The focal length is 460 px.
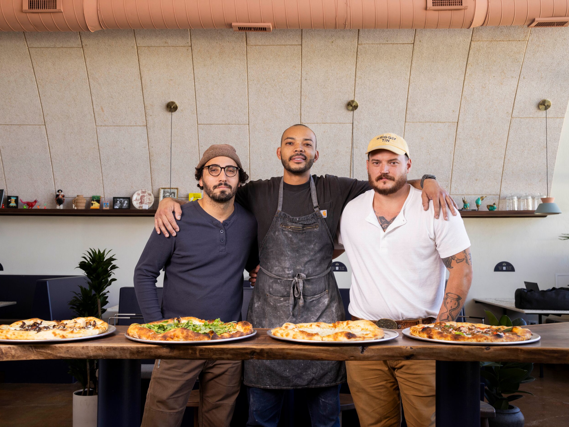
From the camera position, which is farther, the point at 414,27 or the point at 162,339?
the point at 414,27

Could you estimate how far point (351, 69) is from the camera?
208 inches

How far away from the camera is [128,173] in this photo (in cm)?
580

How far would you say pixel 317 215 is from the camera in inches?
89.5

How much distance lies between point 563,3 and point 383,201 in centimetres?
340

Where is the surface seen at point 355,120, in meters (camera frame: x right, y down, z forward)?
(0.86, -1.12, 5.51)

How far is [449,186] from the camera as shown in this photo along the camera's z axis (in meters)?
5.87

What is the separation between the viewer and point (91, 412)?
327cm

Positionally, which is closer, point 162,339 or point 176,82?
point 162,339

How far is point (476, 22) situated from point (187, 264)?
371 cm

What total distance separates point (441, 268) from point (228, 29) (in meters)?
4.04

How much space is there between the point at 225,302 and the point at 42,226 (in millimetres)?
5040

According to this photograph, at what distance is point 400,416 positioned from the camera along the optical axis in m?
1.98

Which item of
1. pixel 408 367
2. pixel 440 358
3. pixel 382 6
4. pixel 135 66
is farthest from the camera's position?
pixel 135 66

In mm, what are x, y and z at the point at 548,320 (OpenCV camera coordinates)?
(3191, 1296, 5594)

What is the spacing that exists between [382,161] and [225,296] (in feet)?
3.05

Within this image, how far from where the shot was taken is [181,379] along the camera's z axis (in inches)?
76.4

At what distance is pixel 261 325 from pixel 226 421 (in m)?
0.45

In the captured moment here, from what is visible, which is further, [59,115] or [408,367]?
[59,115]

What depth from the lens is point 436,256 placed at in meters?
1.98

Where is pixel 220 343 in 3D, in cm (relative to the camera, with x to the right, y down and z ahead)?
(-19, 38, 134)

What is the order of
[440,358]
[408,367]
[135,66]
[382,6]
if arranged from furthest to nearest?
[135,66] > [382,6] > [408,367] > [440,358]

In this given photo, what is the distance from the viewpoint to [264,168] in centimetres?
584
